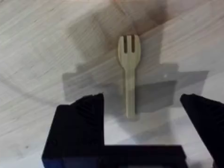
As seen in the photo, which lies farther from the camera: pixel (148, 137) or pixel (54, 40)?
Pixel (148, 137).
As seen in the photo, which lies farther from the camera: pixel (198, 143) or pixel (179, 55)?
Pixel (198, 143).
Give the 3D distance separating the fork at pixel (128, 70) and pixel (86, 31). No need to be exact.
7 centimeters.
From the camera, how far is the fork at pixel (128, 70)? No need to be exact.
20 centimeters.
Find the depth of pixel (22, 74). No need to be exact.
20 centimeters.
